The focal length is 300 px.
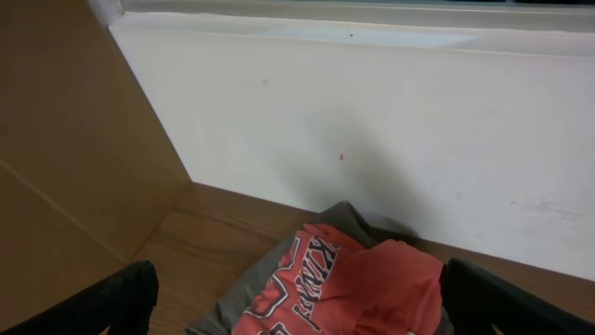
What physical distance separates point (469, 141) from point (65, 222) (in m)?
0.57

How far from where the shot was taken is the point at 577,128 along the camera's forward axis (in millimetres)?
314

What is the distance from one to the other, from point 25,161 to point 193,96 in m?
0.23

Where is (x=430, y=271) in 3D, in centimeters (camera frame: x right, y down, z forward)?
(15.9, 12.6, 36.5)

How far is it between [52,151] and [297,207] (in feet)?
1.33

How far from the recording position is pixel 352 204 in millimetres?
542

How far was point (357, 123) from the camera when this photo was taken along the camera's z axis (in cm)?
40.9

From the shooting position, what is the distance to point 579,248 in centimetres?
43.2

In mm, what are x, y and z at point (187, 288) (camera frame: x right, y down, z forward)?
(-196, 211, 523)

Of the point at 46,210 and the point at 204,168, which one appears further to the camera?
the point at 204,168

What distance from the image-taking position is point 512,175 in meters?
0.38

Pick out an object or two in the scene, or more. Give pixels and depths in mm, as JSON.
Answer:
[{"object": "cardboard panel", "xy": [66, 131], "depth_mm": 409}]

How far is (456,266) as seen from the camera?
88 mm

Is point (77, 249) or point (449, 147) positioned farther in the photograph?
point (77, 249)

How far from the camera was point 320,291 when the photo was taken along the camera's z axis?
0.37 meters

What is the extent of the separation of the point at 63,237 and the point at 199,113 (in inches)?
10.67

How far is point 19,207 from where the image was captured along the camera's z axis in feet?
1.24

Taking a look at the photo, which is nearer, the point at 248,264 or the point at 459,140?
the point at 459,140
